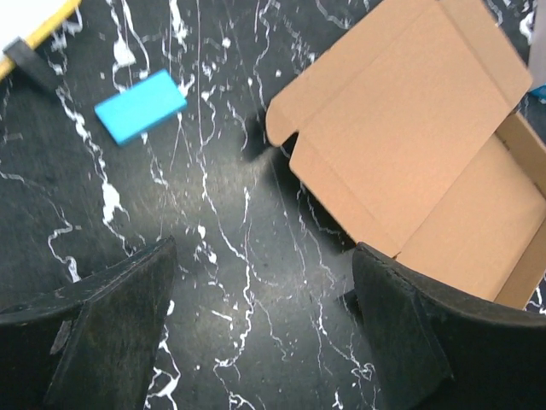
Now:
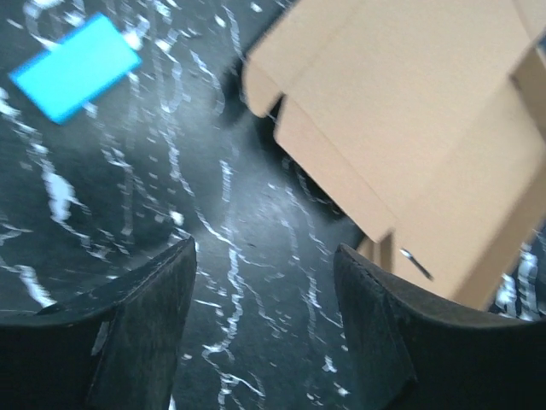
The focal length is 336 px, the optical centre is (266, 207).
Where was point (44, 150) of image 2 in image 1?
[104, 165]
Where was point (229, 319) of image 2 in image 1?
[241, 335]
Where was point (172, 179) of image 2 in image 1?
[201, 199]
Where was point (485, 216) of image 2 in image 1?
[491, 263]
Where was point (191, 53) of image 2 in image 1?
[226, 102]
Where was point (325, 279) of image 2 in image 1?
[332, 306]
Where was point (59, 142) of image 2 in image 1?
[117, 160]
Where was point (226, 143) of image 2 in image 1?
[248, 173]
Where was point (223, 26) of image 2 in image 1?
[250, 84]
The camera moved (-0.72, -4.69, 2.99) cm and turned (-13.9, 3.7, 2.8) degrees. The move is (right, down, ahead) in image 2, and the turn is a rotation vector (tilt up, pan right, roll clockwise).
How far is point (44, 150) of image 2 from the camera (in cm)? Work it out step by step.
In image 1: (104, 165)
Lens distortion: small
With the camera's turn undone = (104, 165) rotated by (13.9, -3.7, -2.8) degrees = (61, 84)
Disparity in y = 84 - 150 = -66 px
Pixels from centre = 84 - 207 = -123 px
Depth = (focal length · move down - pixels from centre · move ahead) / disparity = (336 · (-4.69) - (-123) · 2.99) / (-66) = (-1575.84 - (-367.77)) / (-66) = -1208.07 / (-66) = 18.3 cm
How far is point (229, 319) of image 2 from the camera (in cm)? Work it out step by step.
In image 1: (241, 335)
Lens distortion: small
With the camera's turn undone = (241, 335) rotated by (13.9, -3.7, -2.8) degrees = (225, 250)
Disparity in y = 250 - 319 = -69 px
Pixels from centre = 250 - 207 = 43 px
Depth = (focal length · move down - pixels from centre · move ahead) / disparity = (336 · (-4.69) - 43 · 2.99) / (-69) = (-1575.84 - 128.57) / (-69) = -1704.41 / (-69) = 24.7 cm
